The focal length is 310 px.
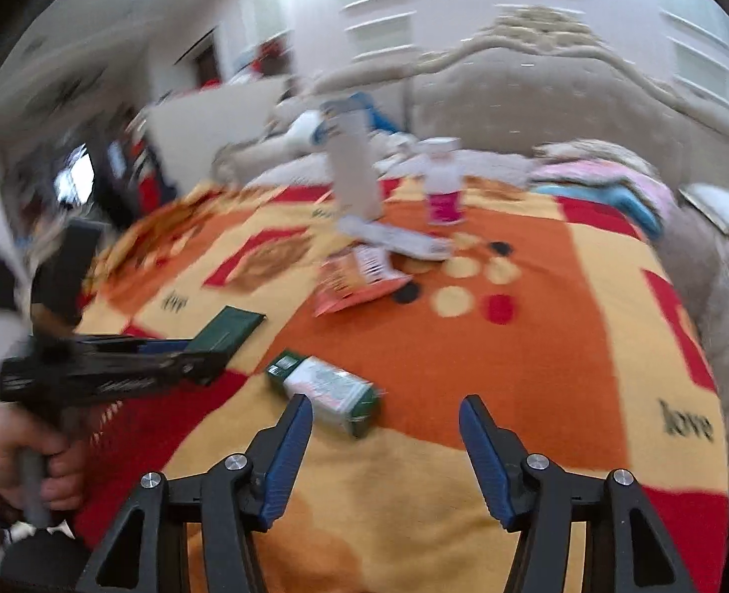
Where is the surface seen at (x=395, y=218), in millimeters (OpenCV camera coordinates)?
(41, -106, 406)

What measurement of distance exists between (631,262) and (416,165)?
3.436ft

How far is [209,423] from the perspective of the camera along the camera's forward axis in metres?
0.175

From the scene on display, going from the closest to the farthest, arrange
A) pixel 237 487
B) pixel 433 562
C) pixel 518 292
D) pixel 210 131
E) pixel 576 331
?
1. pixel 237 487
2. pixel 433 562
3. pixel 576 331
4. pixel 518 292
5. pixel 210 131

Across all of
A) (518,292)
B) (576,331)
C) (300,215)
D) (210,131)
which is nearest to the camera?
(576,331)

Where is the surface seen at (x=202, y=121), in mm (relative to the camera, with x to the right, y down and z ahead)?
(-991, -1088, 1470)

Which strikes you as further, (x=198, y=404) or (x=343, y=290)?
(x=343, y=290)

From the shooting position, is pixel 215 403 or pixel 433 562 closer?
pixel 433 562

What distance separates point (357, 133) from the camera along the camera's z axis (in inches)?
13.72

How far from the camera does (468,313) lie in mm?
227

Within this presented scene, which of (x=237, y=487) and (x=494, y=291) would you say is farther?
(x=494, y=291)

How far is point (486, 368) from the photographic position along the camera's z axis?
18.1 cm

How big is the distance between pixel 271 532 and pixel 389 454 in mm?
77

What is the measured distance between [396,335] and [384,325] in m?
0.014

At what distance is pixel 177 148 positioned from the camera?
1.394m

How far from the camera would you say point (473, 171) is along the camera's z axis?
39.03 inches

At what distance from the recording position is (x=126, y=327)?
0.317 meters

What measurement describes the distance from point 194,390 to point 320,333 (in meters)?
0.112

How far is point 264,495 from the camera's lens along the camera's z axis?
64 millimetres

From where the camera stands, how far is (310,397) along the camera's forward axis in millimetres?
163

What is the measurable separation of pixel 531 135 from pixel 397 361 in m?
1.471

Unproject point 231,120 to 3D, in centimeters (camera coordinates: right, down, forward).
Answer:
(-87.2, -116.0, 163.3)

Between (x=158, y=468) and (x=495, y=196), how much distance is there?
519mm
